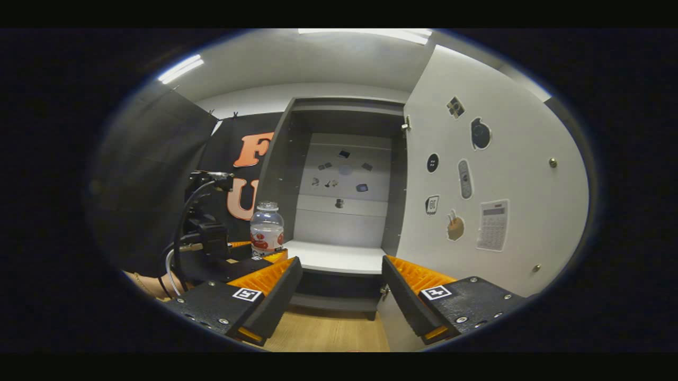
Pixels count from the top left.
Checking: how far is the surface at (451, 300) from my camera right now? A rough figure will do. ~2 inches.
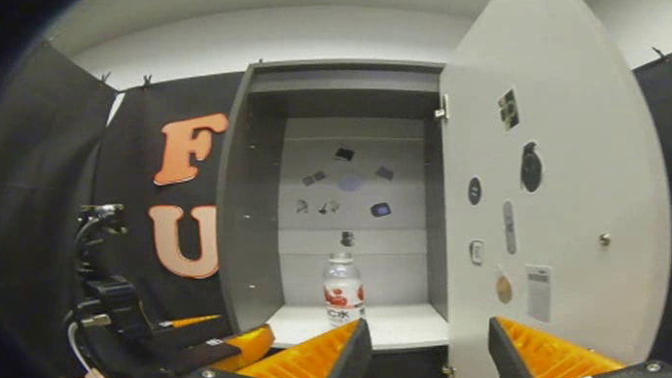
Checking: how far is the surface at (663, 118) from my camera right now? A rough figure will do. ~22 inches.
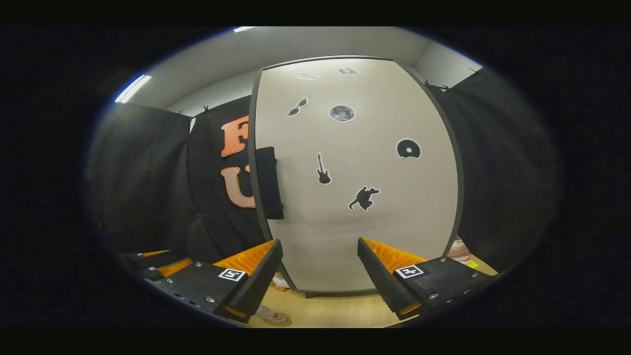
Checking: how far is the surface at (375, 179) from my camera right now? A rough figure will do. ~10 inches.
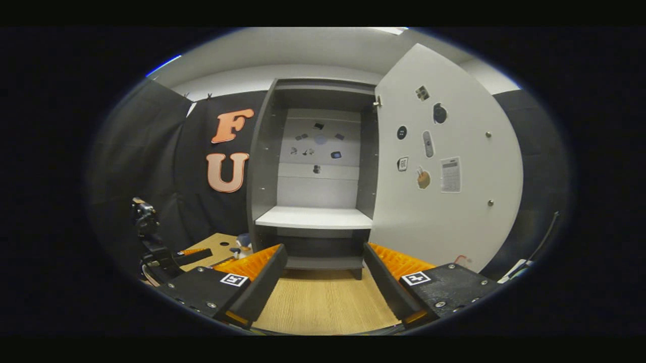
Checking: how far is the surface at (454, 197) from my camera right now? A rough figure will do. ~7 inches.
